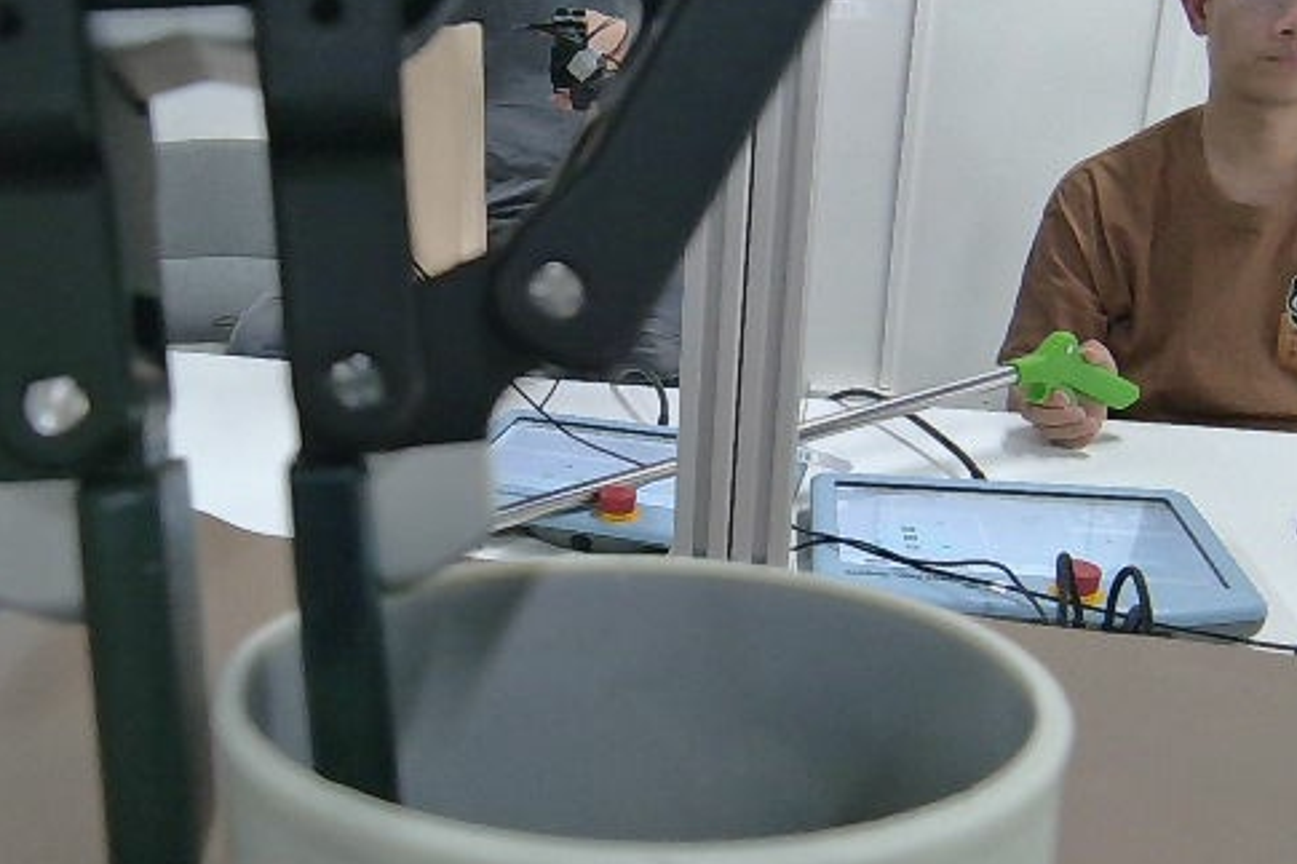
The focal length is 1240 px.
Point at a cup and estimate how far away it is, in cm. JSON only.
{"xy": [718, 825], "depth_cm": 15.9}
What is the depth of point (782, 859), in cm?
9.1
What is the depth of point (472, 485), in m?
0.126
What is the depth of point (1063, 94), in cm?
230.6
